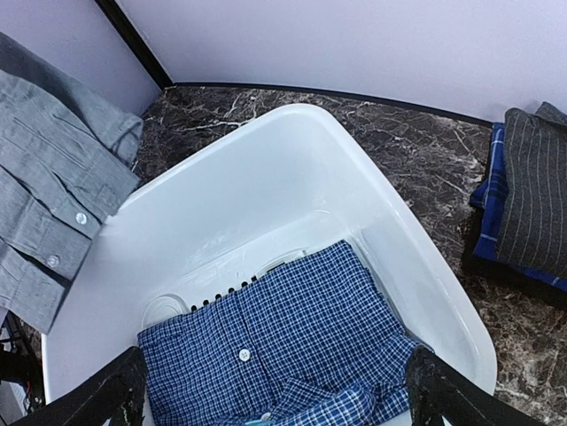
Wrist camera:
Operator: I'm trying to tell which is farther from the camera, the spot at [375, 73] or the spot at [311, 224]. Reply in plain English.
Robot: The spot at [375, 73] lies farther out.
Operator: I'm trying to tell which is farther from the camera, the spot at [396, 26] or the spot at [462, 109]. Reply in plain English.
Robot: The spot at [462, 109] lies farther out.
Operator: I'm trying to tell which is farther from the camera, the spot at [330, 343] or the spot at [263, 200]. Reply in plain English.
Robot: The spot at [263, 200] lies farther out.
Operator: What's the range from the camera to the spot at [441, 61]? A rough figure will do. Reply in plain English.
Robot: It's about 14 inches away.
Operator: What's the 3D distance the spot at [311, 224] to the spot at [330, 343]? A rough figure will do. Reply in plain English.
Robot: ~6 inches
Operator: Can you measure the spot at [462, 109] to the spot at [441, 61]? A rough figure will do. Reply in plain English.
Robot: Around 4 inches.
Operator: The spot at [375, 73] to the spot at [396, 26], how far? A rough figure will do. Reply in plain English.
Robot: The distance is about 4 inches.
